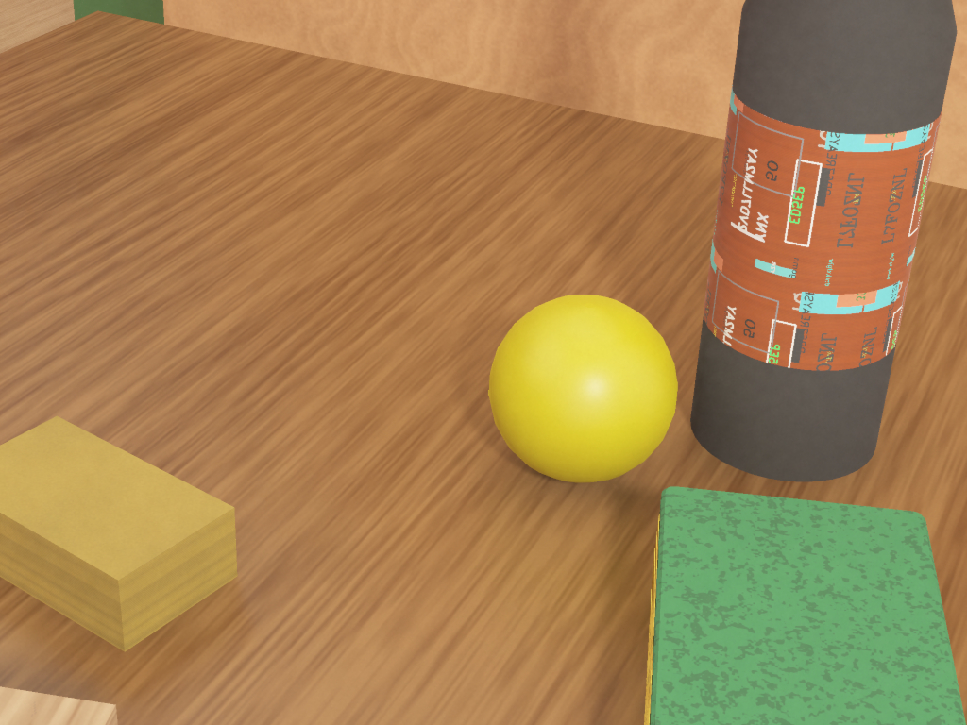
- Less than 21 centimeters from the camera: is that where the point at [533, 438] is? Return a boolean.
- false
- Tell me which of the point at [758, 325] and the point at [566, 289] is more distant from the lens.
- The point at [566, 289] is further.
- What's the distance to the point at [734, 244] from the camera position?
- I'd estimate 47.7 centimeters.
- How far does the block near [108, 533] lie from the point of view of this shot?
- Maybe 42.3 centimeters.
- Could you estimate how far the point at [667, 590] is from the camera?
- Looks like 40.2 centimeters.
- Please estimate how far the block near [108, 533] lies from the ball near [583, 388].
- Somewhere around 13.7 centimeters.
